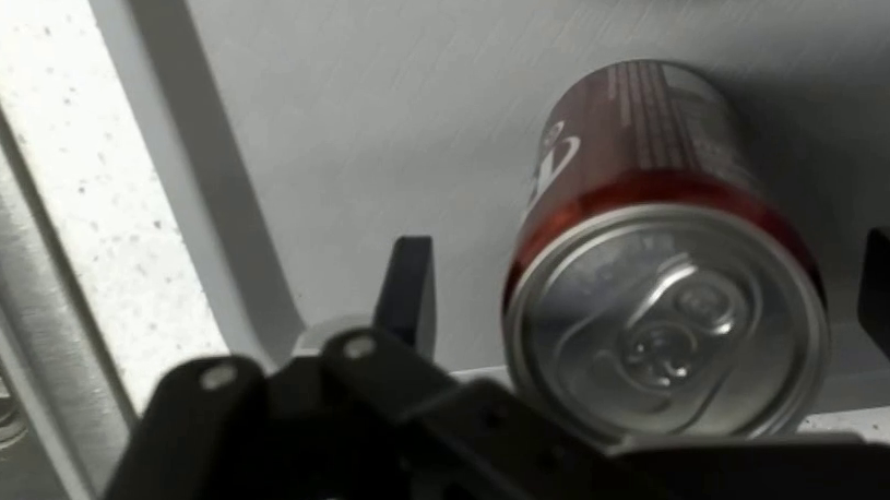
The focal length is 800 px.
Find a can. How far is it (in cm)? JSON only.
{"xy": [663, 310], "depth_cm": 13.3}
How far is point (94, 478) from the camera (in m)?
0.305
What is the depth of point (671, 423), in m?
0.140
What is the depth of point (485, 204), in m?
0.243
